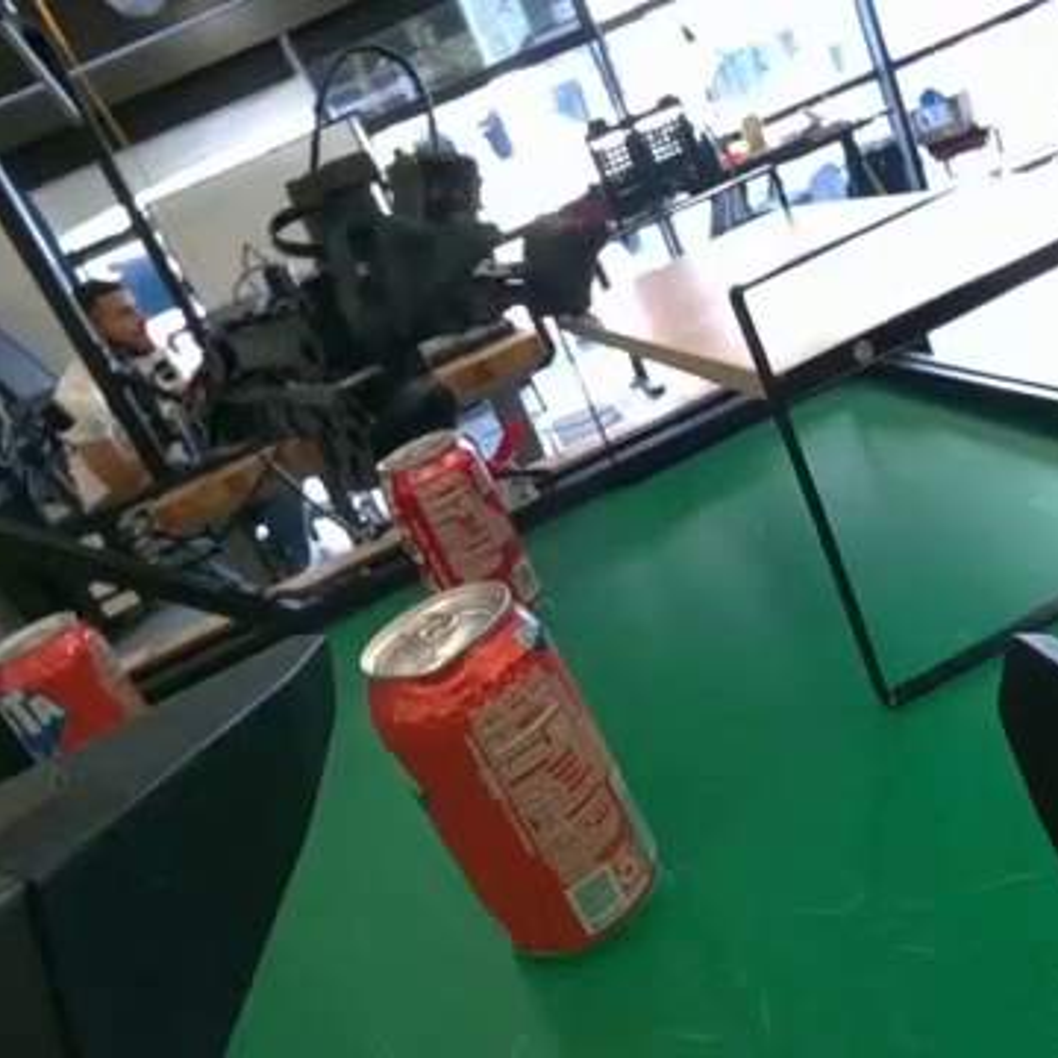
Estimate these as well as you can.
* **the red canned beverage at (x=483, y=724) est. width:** 6.3 cm
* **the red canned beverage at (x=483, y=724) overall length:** 13.4 cm
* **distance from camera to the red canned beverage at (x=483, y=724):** 30.3 cm
